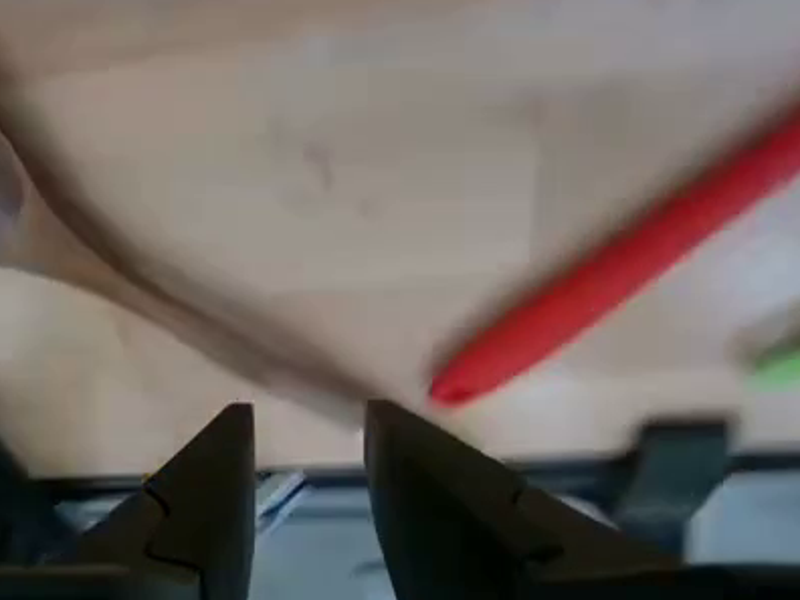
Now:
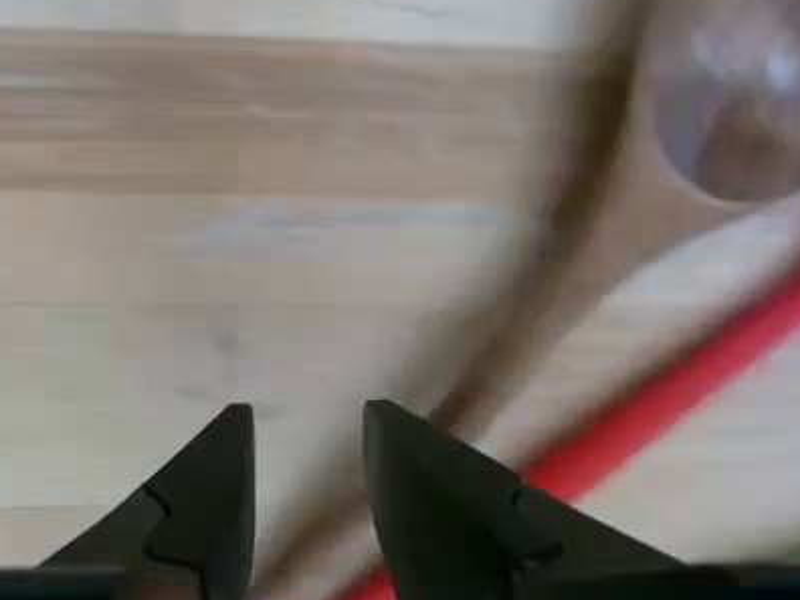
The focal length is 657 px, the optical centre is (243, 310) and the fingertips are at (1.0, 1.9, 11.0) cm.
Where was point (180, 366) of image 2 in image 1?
[276, 178]
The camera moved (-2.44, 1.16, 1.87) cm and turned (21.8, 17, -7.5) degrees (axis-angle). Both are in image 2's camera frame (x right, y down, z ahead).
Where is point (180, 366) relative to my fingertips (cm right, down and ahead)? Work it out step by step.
In image 1: (276, 178)
Lens distortion: small
Corrected for the turn = (276, 178) rotated by (-21.8, -17, 7.5) degrees = (77, 424)
Disparity in x = 77 - 180 = -103 px
Pixels from centre = 77 - 243 = -166 px
Depth = (focal length * move right - pixels from centre * move ahead) / disparity = (657 * (-2.44) - (-166) * 1.87) / (-103) = (-1603.08 - (-310.42)) / (-103) = -1292.66 / (-103) = 12.6 cm
Right of the camera = (x - centre x) * depth / focal length = (180 - 243) * 12.6 / 657 = -1.2 cm
Down from the camera = (y - centre y) * depth / focal length = (366 - 310) * 12.6 / 657 = 1.1 cm
From the fingertips = (right, down, depth) - fingertips = (-1.2, 1.1, 12.6) - (1.0, 1.9, 11.0) = (-2.2, -0.8, 1.6) cm
Is that point where the fingertips would close? no
